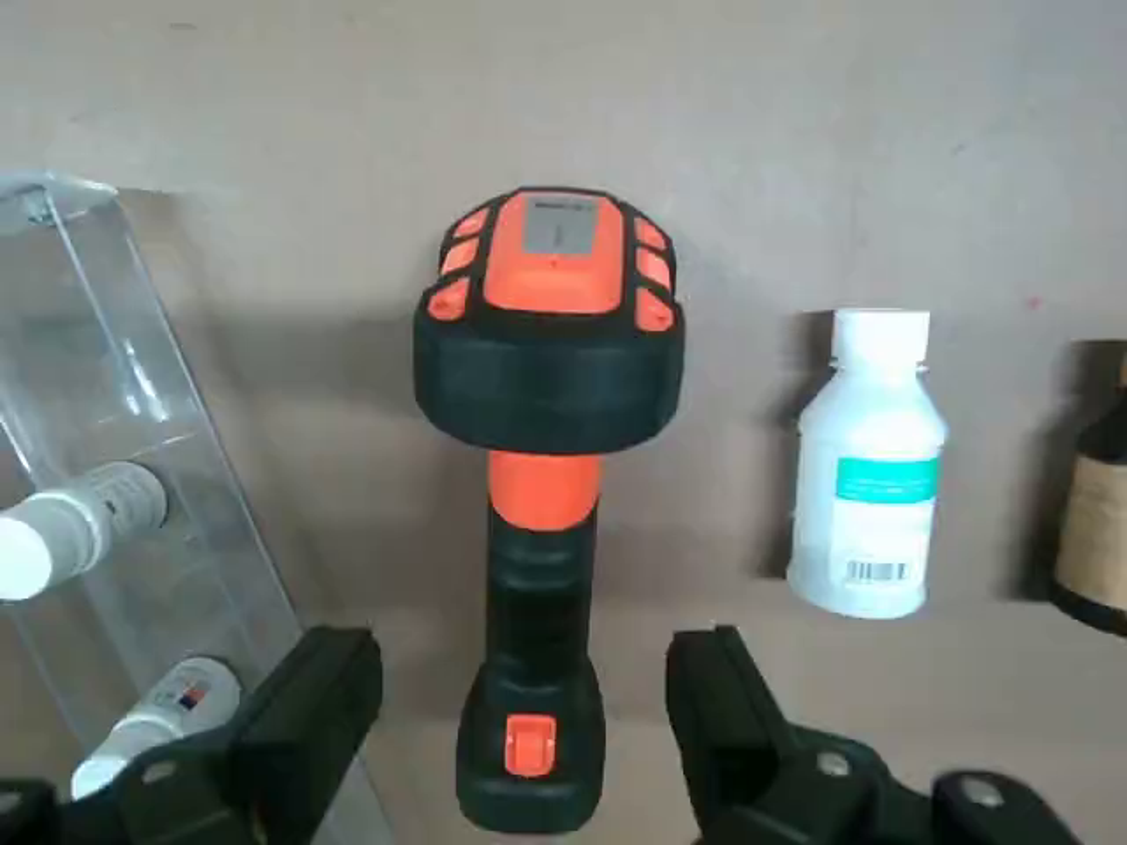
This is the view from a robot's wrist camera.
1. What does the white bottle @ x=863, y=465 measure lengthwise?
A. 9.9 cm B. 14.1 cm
A. 9.9 cm
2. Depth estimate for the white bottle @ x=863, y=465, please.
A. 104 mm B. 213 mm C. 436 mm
B. 213 mm
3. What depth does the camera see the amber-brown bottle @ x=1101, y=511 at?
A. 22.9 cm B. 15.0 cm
A. 22.9 cm
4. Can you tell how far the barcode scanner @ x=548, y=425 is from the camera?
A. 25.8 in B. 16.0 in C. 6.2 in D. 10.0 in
C. 6.2 in
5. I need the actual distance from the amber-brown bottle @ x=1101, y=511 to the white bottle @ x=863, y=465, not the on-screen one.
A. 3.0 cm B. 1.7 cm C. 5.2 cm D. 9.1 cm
D. 9.1 cm
